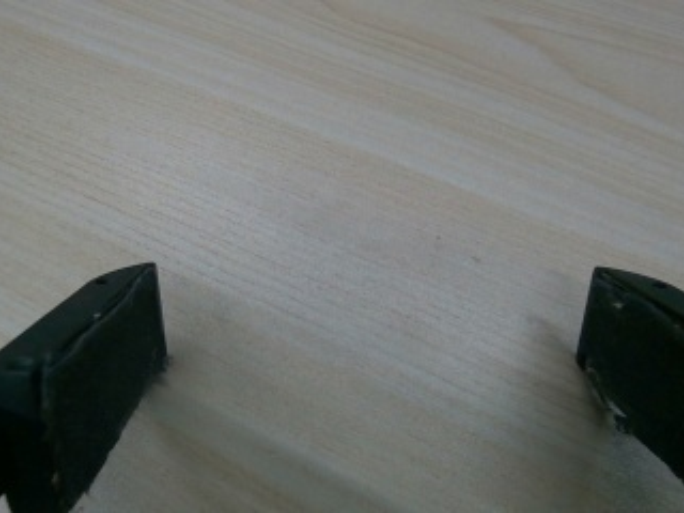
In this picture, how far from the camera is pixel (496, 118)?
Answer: It's 5.3 inches away.
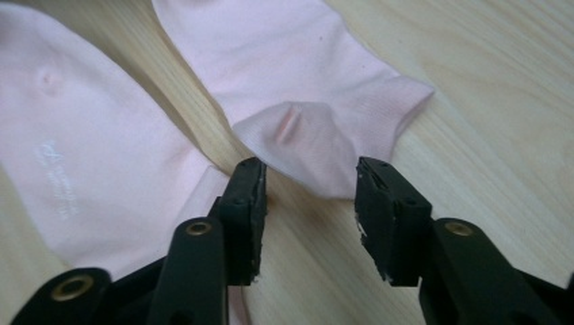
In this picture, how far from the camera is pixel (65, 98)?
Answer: It's 5.9 inches away.
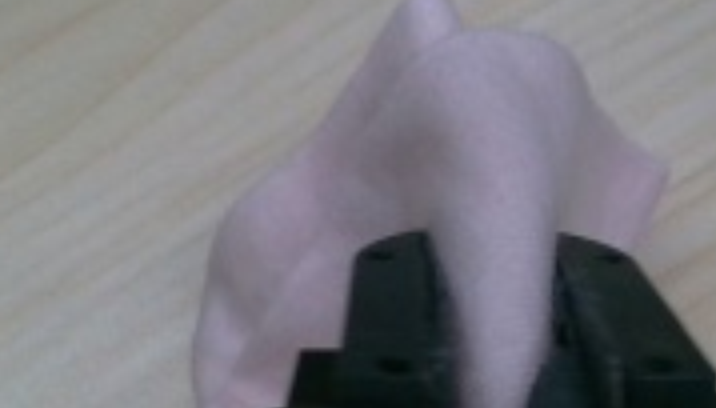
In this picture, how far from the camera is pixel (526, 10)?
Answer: It's 7.7 inches away.
